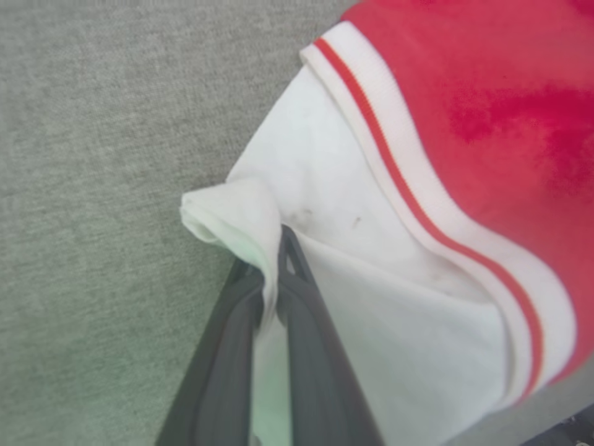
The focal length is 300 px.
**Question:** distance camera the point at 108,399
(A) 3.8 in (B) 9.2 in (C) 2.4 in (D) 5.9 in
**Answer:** A

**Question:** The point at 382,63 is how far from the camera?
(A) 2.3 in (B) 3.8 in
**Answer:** B

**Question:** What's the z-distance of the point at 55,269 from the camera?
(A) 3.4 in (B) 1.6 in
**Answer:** A

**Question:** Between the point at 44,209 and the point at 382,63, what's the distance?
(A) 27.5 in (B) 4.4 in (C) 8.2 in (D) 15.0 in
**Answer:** B

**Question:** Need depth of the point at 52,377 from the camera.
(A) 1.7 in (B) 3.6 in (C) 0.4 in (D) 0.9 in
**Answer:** B

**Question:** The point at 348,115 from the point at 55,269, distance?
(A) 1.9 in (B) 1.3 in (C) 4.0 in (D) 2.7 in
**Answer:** C

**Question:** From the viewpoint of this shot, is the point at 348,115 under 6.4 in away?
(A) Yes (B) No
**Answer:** A

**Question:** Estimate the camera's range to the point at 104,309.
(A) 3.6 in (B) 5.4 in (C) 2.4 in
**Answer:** A

